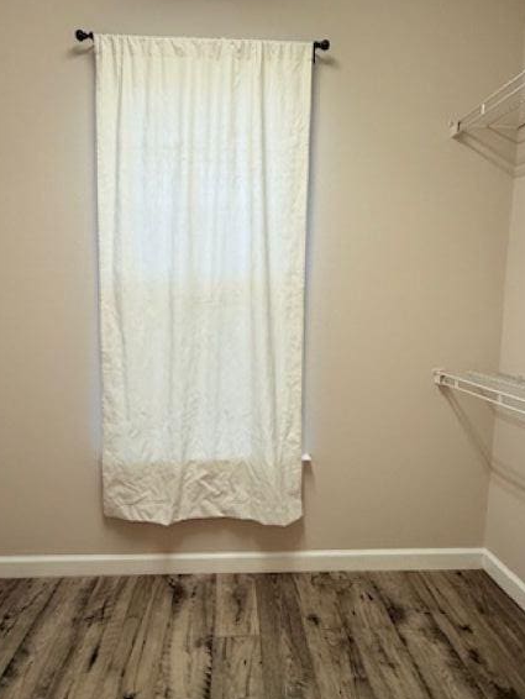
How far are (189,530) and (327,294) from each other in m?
1.20

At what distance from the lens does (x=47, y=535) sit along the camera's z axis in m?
1.87

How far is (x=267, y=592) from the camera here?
183 cm

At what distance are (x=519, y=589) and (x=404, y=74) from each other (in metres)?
2.14

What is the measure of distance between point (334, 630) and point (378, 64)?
2.21 metres

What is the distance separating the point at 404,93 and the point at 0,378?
6.71 ft

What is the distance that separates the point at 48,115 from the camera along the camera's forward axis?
5.67ft

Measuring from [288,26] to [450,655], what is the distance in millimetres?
2418

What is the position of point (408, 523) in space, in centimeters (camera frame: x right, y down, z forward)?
(66, 80, 201)

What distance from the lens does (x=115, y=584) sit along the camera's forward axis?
184 centimetres

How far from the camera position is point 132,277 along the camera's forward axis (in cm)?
175

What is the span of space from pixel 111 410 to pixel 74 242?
71 cm

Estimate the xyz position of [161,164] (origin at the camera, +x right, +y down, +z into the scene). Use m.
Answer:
(-0.40, -0.72, 1.73)

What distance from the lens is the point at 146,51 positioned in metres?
1.69

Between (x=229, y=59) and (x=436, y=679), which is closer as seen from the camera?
(x=436, y=679)

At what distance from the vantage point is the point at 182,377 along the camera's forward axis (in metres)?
1.80

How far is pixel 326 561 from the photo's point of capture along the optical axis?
1979 mm

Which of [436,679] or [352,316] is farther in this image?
[352,316]

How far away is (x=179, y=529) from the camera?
1912 mm

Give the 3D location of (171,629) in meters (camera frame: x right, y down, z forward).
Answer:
(-0.35, 1.05, 1.60)

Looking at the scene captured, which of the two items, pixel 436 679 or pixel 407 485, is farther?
pixel 407 485
